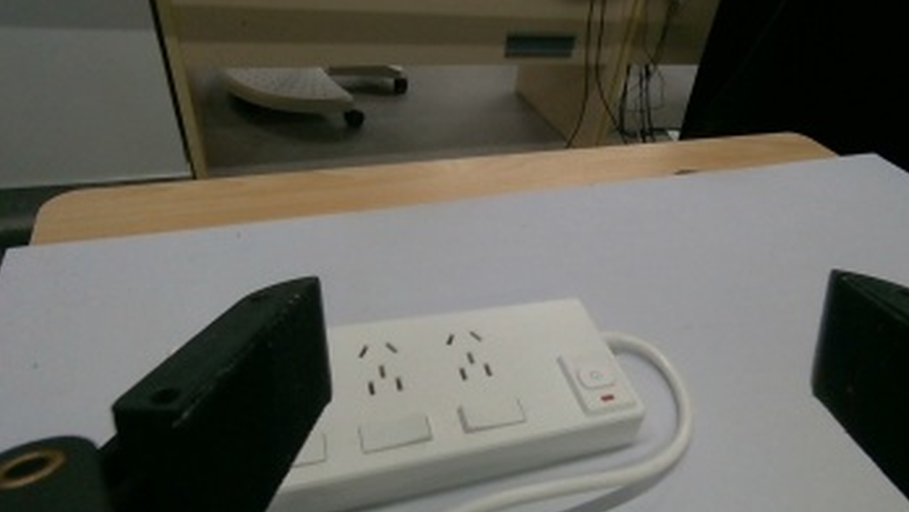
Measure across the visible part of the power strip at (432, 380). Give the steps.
Physical size ≈ 8.9 cm
Edges: (418, 316), (455, 485)
Size in the image = √((455 − 418)² + (485 − 316)²) = 173 px
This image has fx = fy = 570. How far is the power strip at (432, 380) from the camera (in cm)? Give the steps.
Depth = focal length × physical size / size in the image = 570 × 8.9 / 173 = 29.3 cm
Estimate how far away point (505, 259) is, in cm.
39.3
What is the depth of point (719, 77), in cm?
142.9
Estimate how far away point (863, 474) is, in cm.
29.5
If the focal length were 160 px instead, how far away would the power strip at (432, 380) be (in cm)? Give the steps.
Depth = focal length × physical size / size in the image = 160 × 8.9 / 173 = 8.2 cm
